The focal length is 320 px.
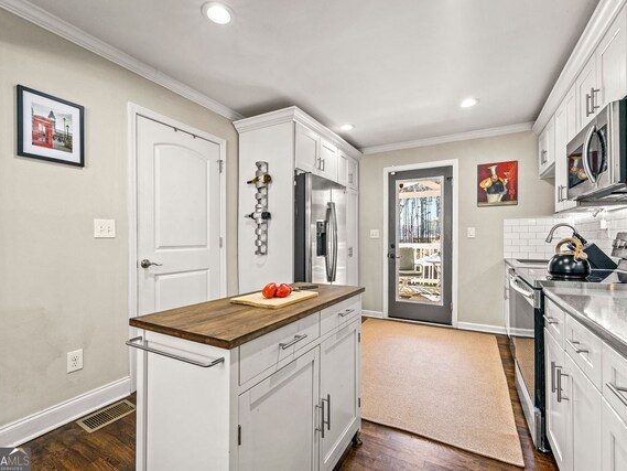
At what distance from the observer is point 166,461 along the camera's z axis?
1099 mm

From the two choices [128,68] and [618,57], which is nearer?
[618,57]

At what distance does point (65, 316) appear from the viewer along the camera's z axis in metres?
1.97

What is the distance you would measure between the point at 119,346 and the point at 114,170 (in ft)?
4.06

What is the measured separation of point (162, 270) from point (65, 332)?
2.40 feet

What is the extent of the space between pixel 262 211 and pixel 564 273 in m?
2.35

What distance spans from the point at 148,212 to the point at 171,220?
0.68ft

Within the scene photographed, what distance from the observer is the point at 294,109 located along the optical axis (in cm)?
294

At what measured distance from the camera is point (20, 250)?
5.83 feet

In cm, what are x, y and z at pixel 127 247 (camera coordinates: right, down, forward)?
(-134, 9, 229)

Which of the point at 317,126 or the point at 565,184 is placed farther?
the point at 317,126

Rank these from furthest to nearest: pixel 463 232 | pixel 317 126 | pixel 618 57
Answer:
pixel 463 232 → pixel 317 126 → pixel 618 57

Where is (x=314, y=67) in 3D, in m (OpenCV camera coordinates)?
(0.01, -1.29, 2.46)

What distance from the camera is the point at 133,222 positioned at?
7.65 feet

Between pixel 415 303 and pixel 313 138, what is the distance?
2.53 metres

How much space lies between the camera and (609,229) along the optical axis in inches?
95.0

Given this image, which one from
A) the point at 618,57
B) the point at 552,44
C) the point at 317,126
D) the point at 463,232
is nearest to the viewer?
the point at 618,57

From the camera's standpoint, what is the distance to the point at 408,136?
4052 mm

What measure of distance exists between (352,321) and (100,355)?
5.64ft

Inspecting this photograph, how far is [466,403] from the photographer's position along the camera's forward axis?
221 centimetres

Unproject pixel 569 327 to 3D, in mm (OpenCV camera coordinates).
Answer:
(1062, 379, 1327)

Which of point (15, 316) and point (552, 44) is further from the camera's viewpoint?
point (552, 44)

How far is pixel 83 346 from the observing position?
6.72ft
